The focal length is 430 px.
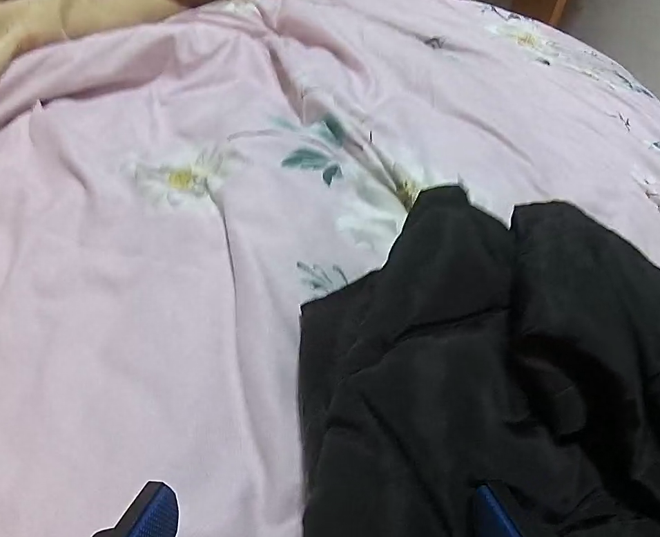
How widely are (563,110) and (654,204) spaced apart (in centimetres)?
18.6

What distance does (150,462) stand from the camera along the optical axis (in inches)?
7.26

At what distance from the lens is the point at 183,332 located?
0.771 ft

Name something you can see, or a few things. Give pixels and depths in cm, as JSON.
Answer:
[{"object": "pink flowered bed cover", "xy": [92, 301], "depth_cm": 24.5}, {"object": "black padded jacket", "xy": [575, 383], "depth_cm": 13.4}]

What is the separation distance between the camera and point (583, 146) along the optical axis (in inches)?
17.84

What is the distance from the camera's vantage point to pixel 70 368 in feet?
0.699

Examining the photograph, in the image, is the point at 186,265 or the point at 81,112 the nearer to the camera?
the point at 186,265

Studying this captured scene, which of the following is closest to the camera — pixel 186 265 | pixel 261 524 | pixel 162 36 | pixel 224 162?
pixel 261 524

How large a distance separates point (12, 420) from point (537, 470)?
0.874ft

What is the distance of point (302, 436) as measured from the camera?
199 millimetres

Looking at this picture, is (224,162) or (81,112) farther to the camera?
(81,112)

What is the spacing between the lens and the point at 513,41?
2.551ft

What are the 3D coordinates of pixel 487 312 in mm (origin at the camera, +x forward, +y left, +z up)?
(157, -61, -15)

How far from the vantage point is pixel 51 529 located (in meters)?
0.148

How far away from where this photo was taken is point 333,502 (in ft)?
0.364

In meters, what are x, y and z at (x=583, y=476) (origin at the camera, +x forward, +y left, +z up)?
(0.130, -0.101, -0.075)

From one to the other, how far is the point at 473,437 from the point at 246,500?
12.0 cm

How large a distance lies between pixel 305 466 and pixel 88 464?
11.6 cm
